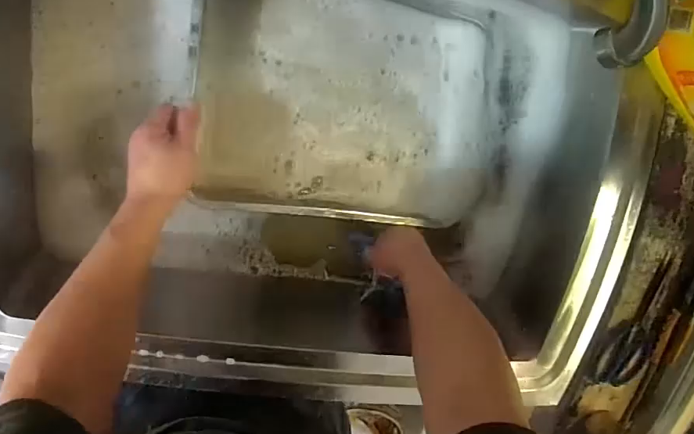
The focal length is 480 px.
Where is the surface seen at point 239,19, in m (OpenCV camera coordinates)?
(-0.104, -0.219, 0.494)

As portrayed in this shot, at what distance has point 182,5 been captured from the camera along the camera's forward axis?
50.4cm

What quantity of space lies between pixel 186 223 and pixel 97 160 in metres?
0.144

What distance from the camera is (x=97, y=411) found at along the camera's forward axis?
317mm

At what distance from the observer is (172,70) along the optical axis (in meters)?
0.531

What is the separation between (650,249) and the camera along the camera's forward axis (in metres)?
0.529

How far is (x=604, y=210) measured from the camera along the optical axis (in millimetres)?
506

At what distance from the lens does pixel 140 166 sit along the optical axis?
42.8 centimetres

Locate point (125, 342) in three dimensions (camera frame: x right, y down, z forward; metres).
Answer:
(-0.189, 0.108, 0.374)

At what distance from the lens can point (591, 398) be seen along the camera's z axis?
2.058 ft

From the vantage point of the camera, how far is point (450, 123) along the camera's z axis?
61.5 centimetres

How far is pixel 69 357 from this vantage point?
1.022 feet

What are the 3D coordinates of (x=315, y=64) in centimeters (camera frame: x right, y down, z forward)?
(-2.9, -17.6, 54.1)
